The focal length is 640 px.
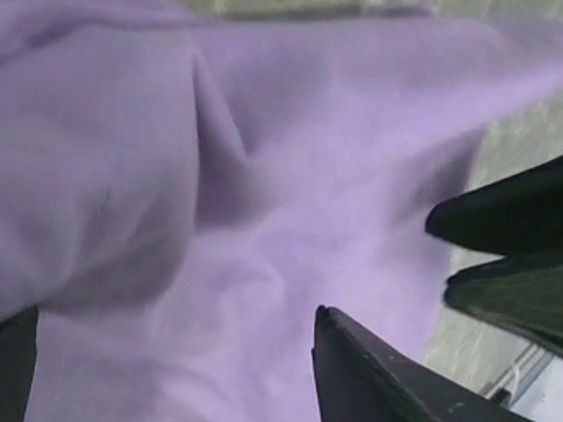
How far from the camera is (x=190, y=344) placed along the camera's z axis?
194mm

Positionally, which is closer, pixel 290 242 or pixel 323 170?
pixel 323 170

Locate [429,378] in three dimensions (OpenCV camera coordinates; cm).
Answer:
(2.2, 2.6, 10.1)

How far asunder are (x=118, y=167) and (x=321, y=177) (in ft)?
0.22

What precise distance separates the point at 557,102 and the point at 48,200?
1.445ft

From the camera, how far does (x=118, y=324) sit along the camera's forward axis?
0.545 ft

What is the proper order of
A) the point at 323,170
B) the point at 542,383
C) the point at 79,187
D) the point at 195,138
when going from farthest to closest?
the point at 542,383 → the point at 323,170 → the point at 195,138 → the point at 79,187

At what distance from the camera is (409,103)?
7.38 inches

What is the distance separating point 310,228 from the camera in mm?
218

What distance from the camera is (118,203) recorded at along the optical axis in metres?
0.12

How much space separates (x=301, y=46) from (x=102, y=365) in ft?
0.33

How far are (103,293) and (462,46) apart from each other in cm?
13.3

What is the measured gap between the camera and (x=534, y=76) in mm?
220

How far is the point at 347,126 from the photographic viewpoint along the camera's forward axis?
0.17 meters

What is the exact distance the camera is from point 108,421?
16.8cm

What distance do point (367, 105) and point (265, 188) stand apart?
0.126ft

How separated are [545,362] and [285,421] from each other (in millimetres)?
632

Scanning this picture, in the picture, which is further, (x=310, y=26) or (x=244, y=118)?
(x=310, y=26)

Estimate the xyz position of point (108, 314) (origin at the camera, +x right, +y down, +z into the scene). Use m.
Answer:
(-0.045, 0.027, 0.161)

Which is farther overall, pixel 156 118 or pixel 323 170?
pixel 323 170

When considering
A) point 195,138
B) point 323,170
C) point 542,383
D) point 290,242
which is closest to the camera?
point 195,138

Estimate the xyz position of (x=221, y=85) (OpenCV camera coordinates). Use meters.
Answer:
(-0.014, -0.030, 0.153)

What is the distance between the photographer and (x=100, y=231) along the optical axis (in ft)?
0.39
